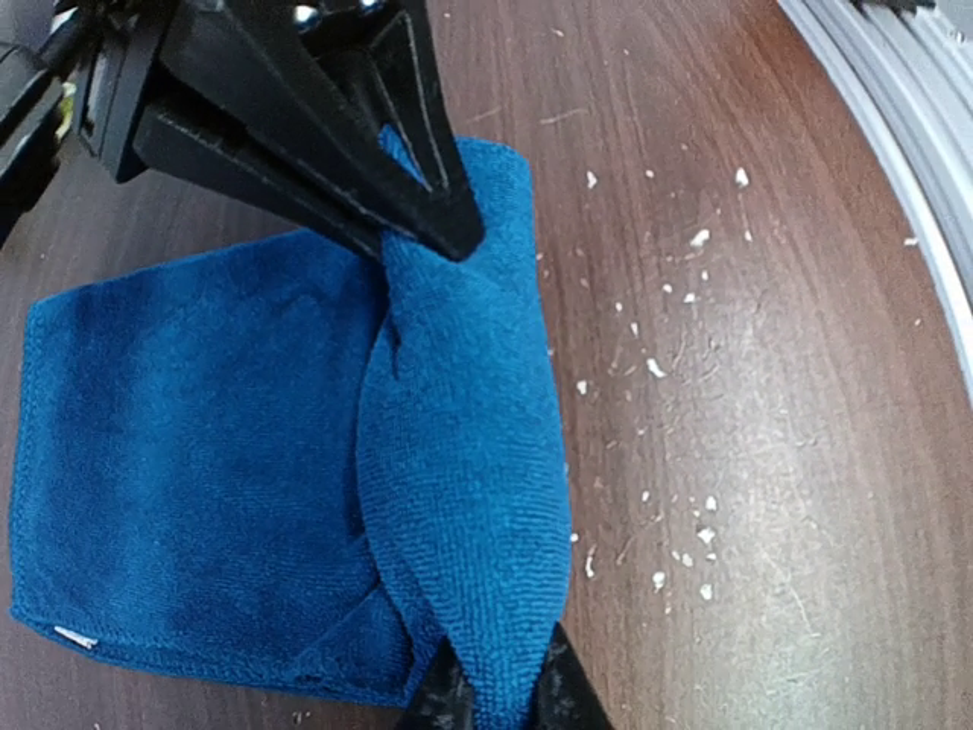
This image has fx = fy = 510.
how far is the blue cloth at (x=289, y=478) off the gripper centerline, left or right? Left 6.0 centimeters
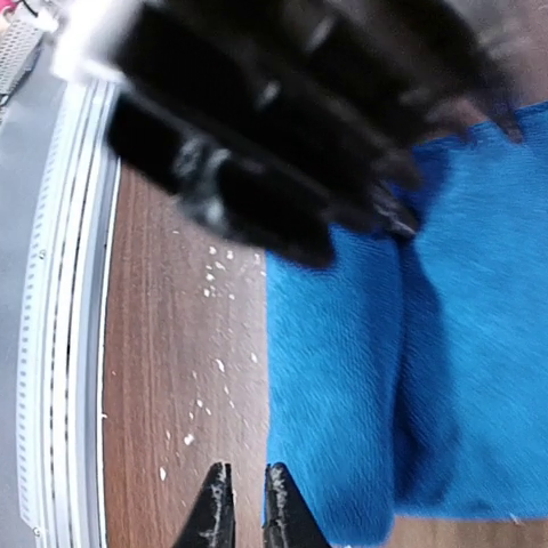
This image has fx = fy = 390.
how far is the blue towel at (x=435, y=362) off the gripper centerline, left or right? Right 6.6 centimeters
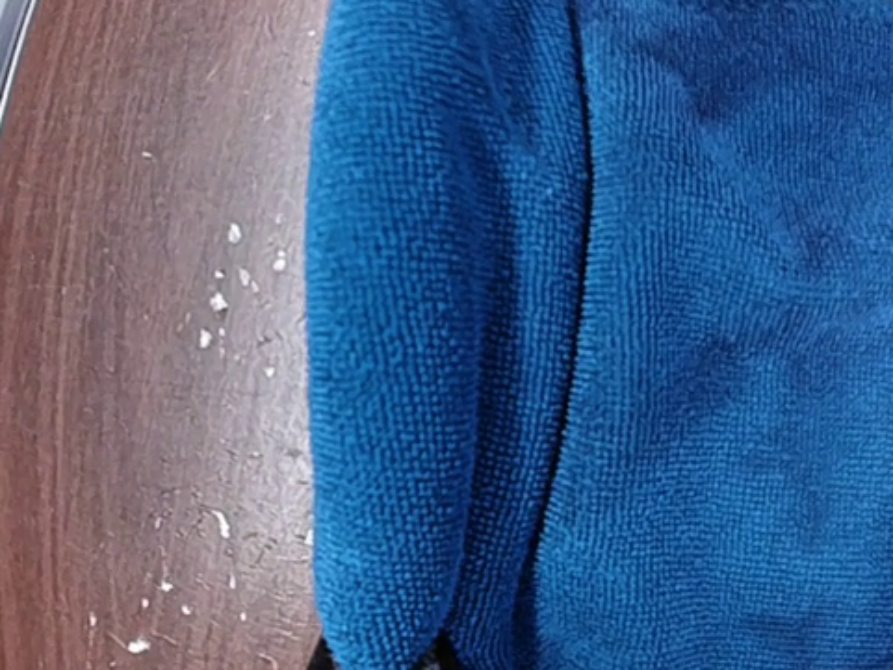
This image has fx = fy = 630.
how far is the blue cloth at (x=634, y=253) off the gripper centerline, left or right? Right 3.5 centimeters
